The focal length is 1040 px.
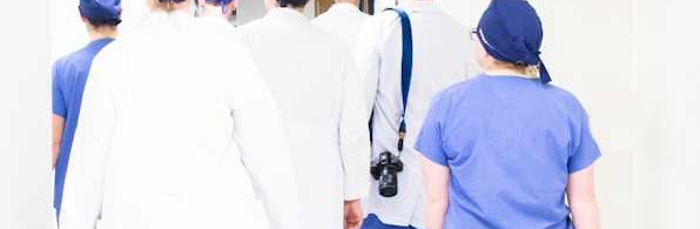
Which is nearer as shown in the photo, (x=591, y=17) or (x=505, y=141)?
(x=505, y=141)

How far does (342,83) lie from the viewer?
3334 millimetres

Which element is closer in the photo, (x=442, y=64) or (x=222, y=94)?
(x=222, y=94)

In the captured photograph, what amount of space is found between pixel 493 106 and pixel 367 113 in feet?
3.45

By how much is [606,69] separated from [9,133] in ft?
7.75

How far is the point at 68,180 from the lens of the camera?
234 cm

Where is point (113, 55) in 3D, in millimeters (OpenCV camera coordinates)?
(-544, -135, 2378)

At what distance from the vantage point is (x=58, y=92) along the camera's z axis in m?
3.25

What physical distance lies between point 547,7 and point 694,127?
882 mm

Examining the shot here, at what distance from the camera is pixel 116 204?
2301mm

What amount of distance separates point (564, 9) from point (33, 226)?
7.24 feet

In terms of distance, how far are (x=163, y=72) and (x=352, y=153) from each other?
1.14 meters

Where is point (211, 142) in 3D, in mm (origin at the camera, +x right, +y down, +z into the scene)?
(-313, 64, 2356)

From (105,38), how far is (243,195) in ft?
4.07

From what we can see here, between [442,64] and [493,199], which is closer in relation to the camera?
[493,199]

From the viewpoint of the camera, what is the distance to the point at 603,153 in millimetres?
3938

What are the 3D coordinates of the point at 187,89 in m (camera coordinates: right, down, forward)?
(-0.37, -0.06, 2.34)

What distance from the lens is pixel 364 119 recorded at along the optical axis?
341 cm

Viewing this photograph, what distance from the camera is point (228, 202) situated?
2.34m

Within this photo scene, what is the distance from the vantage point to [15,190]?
2288mm

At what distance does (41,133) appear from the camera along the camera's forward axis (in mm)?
2523
